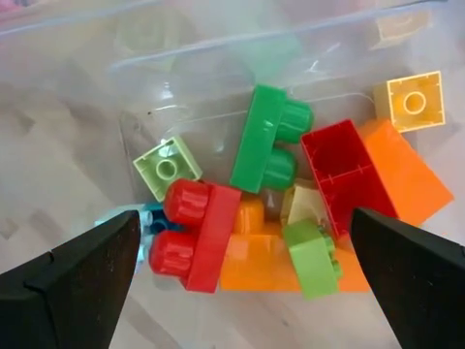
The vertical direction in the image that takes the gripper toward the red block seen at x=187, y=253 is down.
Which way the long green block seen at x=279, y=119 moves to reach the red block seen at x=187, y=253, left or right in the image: left.
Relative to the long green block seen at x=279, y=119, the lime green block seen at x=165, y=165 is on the left in the image.
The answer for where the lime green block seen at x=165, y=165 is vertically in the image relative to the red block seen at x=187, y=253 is up.
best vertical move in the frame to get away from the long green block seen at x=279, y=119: down
